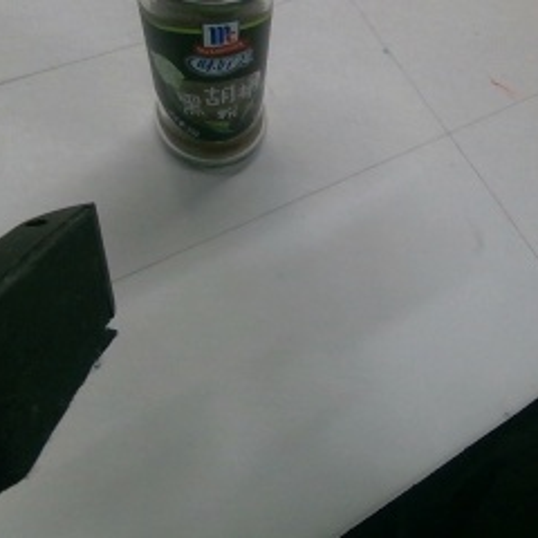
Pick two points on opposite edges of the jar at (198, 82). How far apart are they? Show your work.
Real size ≈ 3.4 cm
Endpoints: (155, 82), (263, 82)
Size in pixels = 263 − 155 = 108 px
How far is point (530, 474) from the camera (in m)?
0.165
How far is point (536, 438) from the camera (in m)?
0.170
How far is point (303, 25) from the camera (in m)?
0.219
